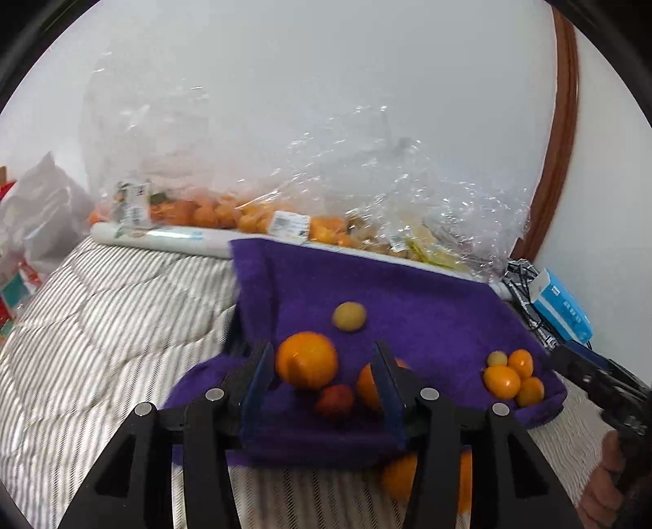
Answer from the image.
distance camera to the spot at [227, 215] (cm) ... 33.8
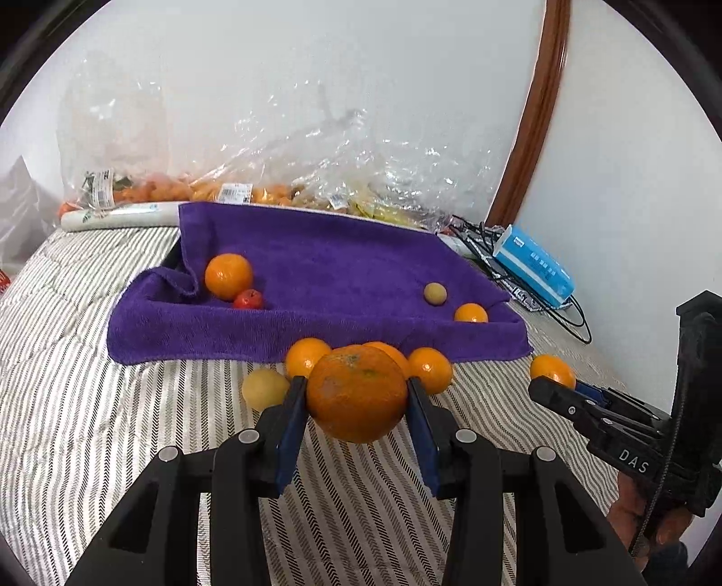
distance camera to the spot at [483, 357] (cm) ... 24.4
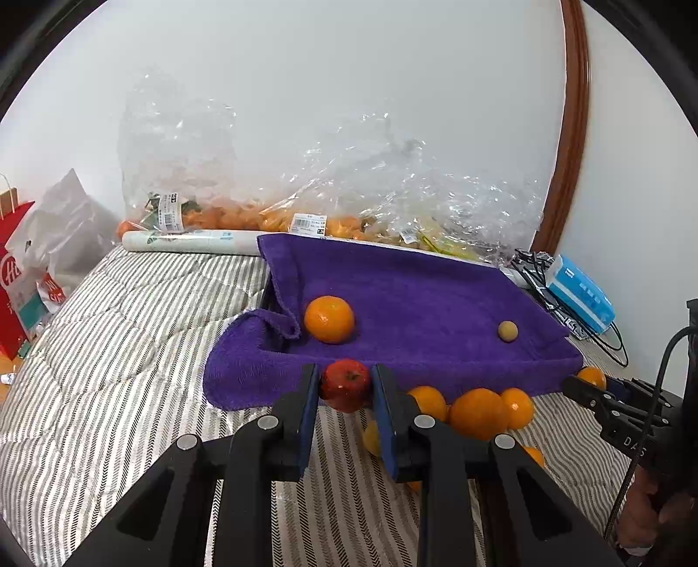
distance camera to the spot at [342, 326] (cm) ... 21.1
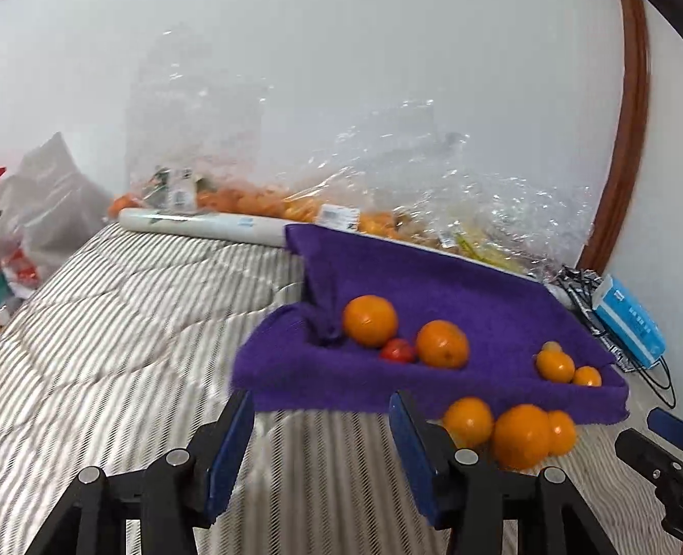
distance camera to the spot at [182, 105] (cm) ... 24.5
